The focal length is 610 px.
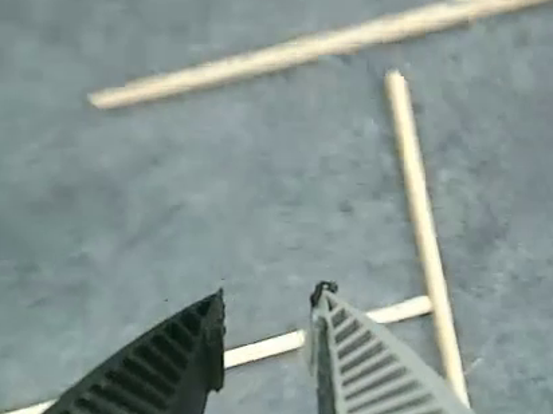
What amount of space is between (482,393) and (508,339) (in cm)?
2.2

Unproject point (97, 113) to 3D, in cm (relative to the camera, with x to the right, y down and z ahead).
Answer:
(-6.3, -3.3, 21.2)

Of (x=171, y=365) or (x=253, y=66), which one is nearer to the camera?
(x=171, y=365)

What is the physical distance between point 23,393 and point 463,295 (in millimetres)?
169

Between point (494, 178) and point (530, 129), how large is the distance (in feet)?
0.064

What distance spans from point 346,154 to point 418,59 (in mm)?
39

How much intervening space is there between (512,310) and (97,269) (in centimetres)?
14.8

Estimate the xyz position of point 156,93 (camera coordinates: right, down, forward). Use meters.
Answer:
(-0.042, -0.040, 0.210)

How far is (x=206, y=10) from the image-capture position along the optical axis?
8.06 inches

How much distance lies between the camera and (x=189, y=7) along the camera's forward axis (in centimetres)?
20.5

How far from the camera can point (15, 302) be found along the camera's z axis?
22.6 centimetres

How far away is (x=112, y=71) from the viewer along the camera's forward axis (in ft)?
0.687

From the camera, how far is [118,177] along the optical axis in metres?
0.216

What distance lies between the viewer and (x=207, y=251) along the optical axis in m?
0.218

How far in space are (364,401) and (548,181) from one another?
5.61 inches

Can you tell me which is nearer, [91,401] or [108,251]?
[91,401]

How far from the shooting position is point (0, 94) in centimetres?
21.3

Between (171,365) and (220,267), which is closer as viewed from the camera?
(171,365)

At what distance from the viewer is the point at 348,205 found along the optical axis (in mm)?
213

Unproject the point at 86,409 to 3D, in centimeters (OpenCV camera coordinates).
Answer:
(-3.0, 3.2, 9.3)

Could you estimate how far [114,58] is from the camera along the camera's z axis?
0.685 ft
